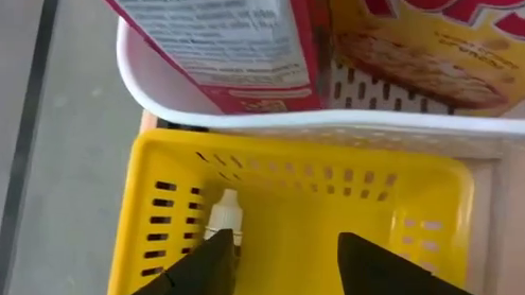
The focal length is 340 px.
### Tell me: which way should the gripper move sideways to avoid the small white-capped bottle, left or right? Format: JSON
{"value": "right"}

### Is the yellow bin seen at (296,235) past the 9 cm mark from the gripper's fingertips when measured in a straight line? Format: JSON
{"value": false}

